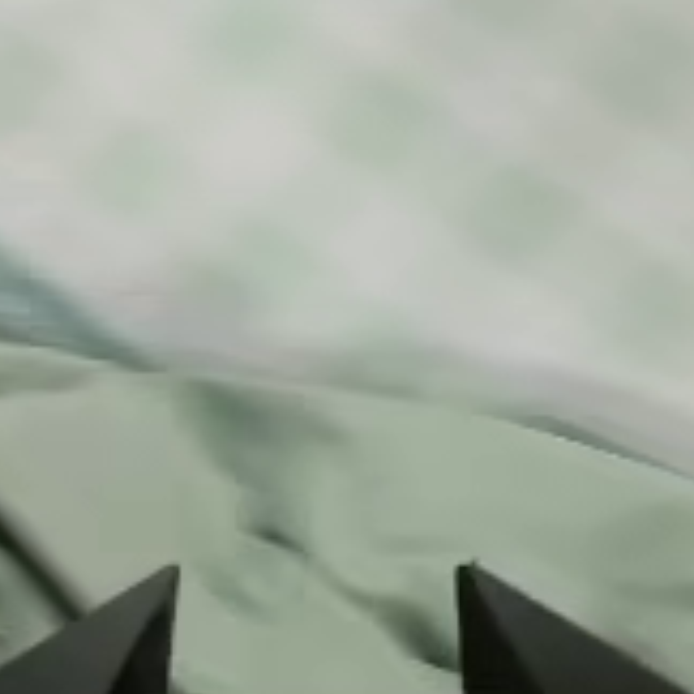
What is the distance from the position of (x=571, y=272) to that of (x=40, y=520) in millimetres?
236

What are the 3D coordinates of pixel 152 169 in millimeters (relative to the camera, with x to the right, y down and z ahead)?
(-88, -80, 443)

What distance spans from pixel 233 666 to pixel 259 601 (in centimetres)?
2.6

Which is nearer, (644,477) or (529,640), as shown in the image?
(529,640)

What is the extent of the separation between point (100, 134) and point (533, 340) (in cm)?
21.7

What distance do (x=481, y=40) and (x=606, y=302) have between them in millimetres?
123

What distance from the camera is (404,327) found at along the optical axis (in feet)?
1.345

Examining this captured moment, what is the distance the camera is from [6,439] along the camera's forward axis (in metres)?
0.392

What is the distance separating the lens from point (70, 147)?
1.489 feet

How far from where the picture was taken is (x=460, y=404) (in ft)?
1.309

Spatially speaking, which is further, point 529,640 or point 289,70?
point 289,70

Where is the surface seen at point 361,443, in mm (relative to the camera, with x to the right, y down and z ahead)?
(6, 39, 394)

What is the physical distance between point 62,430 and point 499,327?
0.183m

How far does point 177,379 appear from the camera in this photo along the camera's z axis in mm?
408

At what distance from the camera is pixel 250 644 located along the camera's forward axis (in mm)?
379

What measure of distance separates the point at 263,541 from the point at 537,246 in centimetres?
16.4

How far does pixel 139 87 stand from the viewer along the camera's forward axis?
1.491ft

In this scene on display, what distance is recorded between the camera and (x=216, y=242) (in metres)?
0.430

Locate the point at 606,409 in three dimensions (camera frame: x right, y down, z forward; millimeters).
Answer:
(102, 25, 388)

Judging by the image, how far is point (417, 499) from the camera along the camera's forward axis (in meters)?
0.388

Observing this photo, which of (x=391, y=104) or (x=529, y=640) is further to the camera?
(x=391, y=104)
